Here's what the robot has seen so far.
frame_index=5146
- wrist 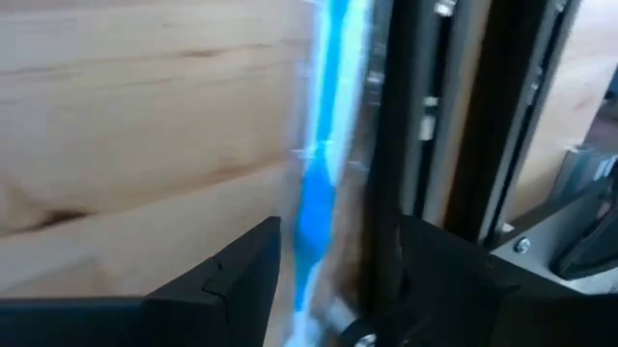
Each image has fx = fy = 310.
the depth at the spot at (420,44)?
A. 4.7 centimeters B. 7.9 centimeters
B.
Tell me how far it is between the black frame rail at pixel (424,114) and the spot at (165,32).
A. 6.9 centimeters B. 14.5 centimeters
A.
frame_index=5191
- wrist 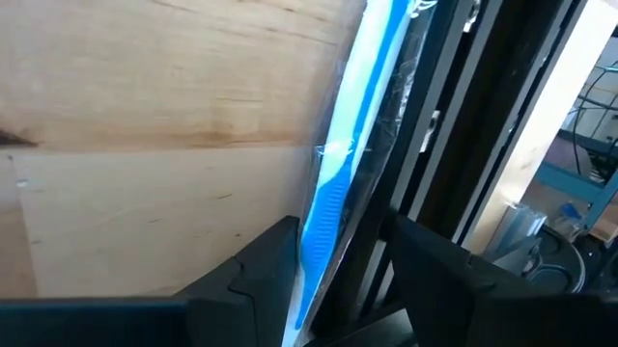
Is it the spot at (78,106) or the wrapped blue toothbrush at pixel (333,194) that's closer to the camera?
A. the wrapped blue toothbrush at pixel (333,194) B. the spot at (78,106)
B.
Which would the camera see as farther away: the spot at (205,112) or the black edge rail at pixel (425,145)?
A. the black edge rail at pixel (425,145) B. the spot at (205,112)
A.
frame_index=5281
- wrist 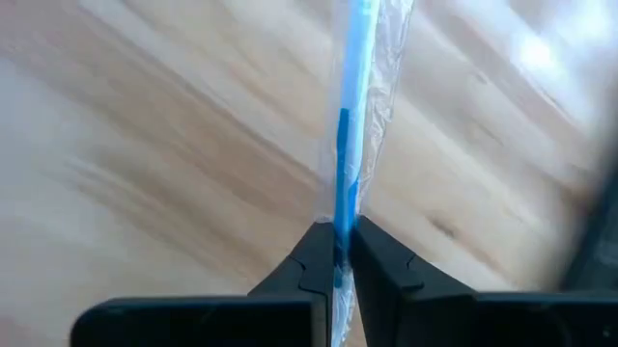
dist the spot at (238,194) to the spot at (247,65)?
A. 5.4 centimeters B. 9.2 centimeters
A.
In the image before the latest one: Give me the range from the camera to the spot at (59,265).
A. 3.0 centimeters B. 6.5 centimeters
B.
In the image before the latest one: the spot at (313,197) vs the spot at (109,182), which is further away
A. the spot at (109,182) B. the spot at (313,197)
B.
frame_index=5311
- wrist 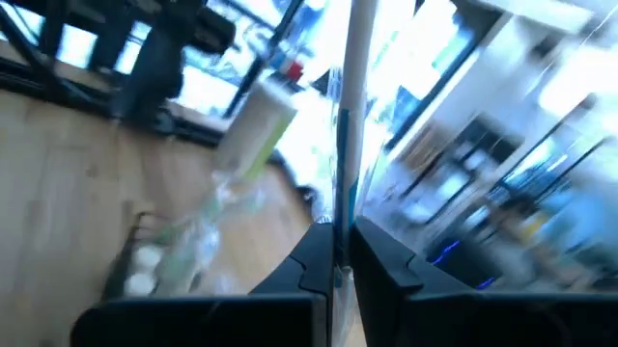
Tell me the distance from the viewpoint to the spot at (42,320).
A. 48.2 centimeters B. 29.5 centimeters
B.
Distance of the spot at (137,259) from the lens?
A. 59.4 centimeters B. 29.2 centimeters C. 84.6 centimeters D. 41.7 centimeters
B.
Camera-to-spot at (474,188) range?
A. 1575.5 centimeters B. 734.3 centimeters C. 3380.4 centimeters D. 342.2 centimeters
D.
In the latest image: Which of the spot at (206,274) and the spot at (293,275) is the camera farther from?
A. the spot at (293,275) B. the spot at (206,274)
B.
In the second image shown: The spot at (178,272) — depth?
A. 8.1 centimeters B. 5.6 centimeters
A.
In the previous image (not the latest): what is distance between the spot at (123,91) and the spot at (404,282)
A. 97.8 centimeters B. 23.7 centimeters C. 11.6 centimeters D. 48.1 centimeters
C.
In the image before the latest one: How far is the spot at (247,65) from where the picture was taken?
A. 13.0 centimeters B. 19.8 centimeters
A.
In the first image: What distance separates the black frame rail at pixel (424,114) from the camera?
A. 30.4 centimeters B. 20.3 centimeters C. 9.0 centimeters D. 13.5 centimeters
C.
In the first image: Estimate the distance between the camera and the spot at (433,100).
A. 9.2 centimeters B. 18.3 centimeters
A.
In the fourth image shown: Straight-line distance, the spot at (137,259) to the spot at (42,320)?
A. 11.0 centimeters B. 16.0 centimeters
A.
